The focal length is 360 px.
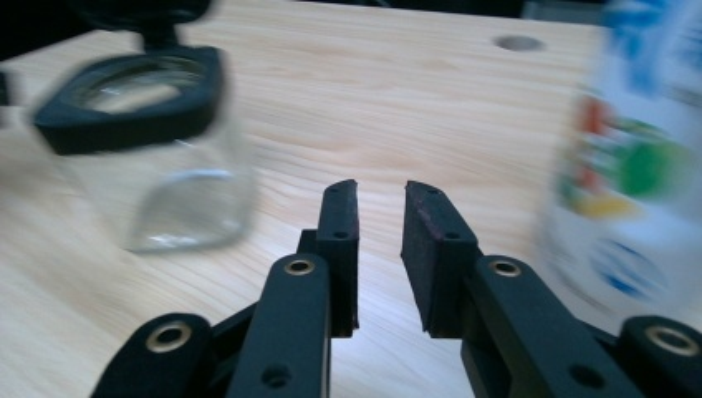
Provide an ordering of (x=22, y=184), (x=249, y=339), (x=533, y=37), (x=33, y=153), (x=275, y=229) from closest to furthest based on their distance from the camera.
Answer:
1. (x=249, y=339)
2. (x=275, y=229)
3. (x=22, y=184)
4. (x=33, y=153)
5. (x=533, y=37)

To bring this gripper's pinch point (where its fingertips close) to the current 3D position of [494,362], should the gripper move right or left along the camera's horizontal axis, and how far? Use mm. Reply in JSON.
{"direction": "right", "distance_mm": 17}

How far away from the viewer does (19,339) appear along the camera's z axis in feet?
0.523

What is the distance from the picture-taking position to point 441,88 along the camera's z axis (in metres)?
0.318

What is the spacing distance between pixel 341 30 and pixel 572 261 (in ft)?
1.320

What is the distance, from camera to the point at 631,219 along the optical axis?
0.371 feet

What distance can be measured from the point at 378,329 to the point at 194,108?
4.65 inches

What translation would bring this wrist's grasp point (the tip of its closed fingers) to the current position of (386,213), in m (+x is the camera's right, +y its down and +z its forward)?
(0.012, 0.002, 0.094)

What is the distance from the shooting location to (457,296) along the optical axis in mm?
77

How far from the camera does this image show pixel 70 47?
467 millimetres

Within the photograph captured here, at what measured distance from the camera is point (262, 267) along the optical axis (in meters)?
0.182

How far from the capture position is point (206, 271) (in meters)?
0.182

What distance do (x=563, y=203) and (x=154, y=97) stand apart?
0.197 meters

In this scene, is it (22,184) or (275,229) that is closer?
(275,229)

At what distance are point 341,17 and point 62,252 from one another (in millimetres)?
432

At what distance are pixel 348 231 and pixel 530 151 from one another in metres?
0.207

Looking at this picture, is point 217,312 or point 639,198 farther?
point 217,312

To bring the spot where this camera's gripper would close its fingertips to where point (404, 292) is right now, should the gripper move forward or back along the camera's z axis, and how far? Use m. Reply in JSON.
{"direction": "forward", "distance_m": 0.054}

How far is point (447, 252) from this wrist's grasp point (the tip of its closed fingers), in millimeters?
40

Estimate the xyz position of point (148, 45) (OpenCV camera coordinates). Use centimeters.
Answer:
(-11.1, -8.4, 19.7)

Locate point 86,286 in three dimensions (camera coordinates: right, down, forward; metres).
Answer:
(-0.132, 0.044, 0.179)

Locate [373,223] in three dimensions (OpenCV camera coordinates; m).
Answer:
(0.013, 0.013, 0.201)

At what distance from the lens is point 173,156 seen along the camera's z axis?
6.10 inches

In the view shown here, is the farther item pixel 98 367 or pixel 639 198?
pixel 98 367

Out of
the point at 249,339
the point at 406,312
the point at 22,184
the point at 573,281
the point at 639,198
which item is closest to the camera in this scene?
the point at 249,339

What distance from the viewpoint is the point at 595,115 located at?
0.401 ft

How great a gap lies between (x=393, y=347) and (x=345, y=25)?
1.396ft
